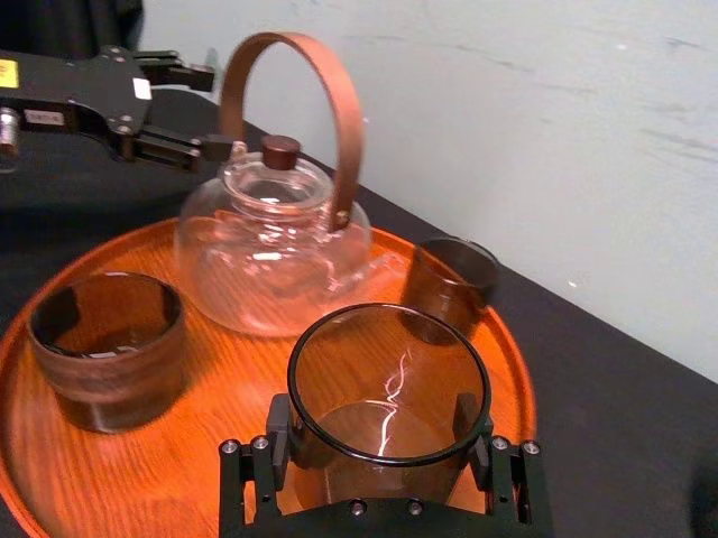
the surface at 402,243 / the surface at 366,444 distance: 10.5 in
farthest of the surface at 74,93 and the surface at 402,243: The surface at 402,243
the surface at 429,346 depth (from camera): 7.2 in
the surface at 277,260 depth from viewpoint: 11.0 in
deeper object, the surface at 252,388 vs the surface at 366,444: The surface at 252,388
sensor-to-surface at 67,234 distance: 14.8 in
